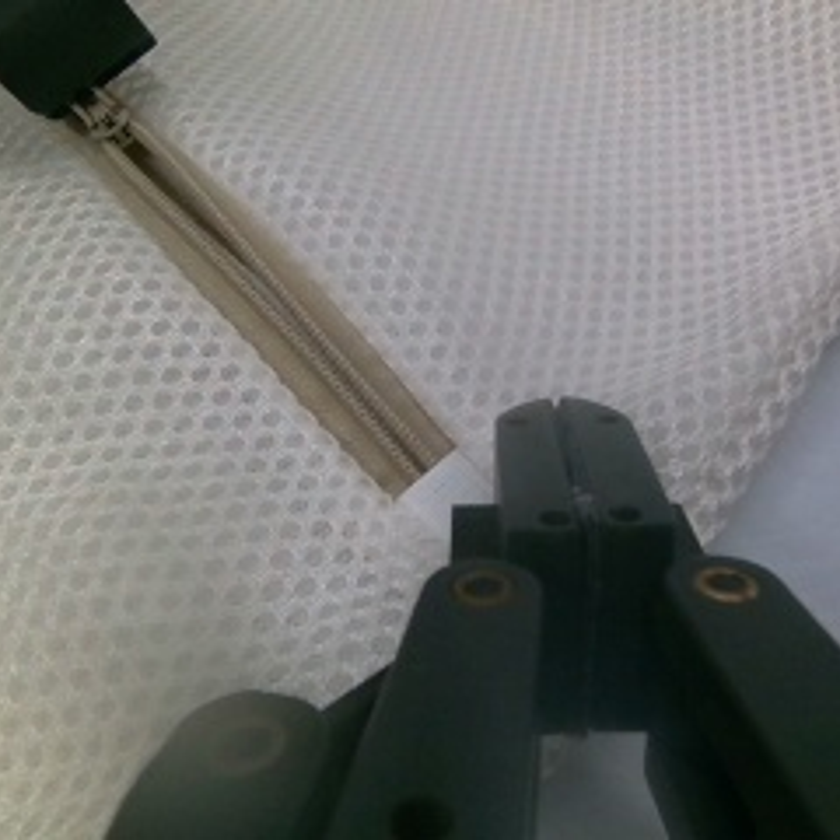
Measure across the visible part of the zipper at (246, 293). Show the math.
Physical size ≈ 1.1 cm
Endpoints: (225, 313), (284, 259)
Size in the image = √((284 - 225)² + (313 - 259)²) = 80 px
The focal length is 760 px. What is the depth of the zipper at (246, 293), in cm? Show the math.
Depth = focal length × physical size / size in the image = 760 × 1.1 / 80 = 10.5 cm
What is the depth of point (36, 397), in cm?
9.7
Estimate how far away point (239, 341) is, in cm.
10.2
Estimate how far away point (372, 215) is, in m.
0.12
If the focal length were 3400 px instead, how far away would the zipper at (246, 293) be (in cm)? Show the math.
Depth = focal length × physical size / size in the image = 3400 × 1.1 / 80 = 46.8 cm
